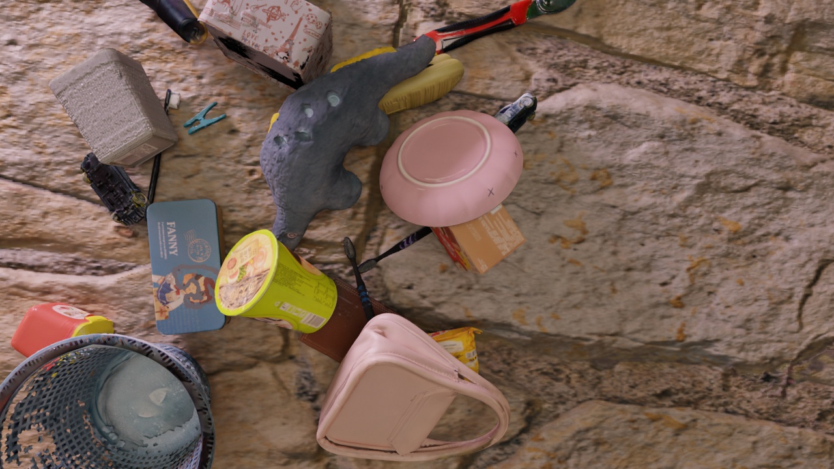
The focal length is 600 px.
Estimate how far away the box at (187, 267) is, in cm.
77.3
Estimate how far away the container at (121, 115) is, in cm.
74.1
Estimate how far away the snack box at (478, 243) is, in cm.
80.2
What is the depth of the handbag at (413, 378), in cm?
75.7
